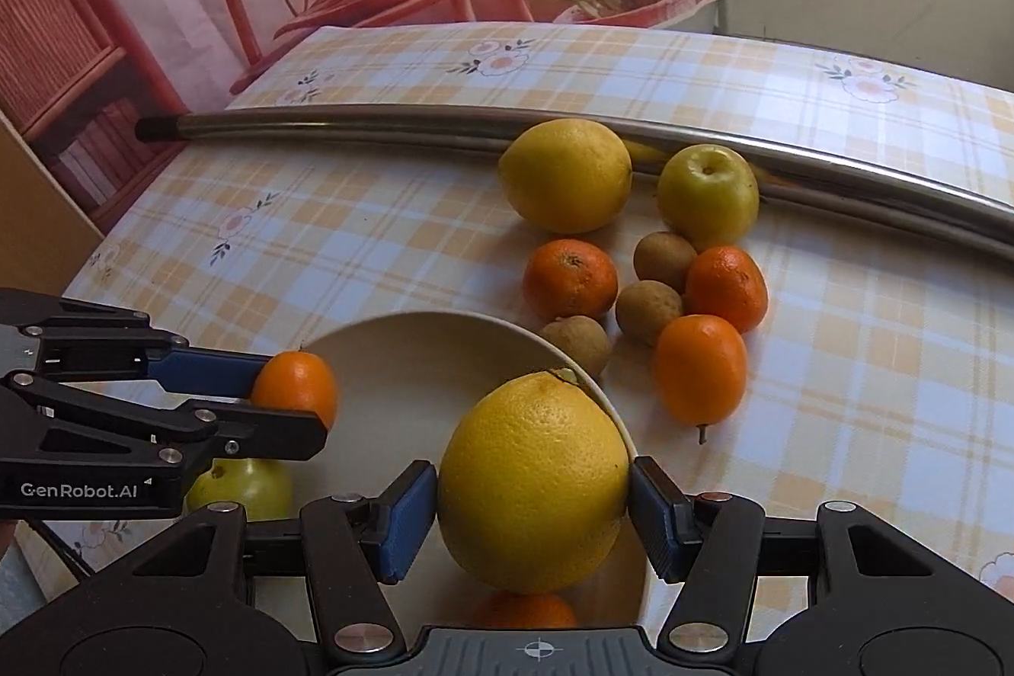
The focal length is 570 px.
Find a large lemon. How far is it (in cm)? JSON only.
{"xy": [530, 508], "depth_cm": 12.3}
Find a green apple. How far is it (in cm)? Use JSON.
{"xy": [708, 184], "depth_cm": 22.3}
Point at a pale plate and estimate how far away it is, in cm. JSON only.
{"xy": [412, 370], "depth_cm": 24.0}
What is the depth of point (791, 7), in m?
1.06
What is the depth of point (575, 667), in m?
0.05
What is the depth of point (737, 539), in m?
0.08
